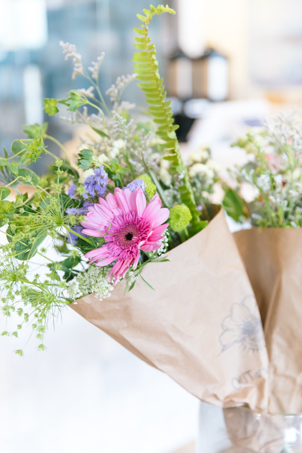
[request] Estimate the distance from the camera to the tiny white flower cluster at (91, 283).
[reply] 722 millimetres
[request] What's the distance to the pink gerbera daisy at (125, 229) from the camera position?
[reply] 708 millimetres
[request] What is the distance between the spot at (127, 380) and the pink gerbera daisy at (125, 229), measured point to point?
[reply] 469 millimetres
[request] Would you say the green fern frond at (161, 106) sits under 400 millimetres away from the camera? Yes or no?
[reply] no
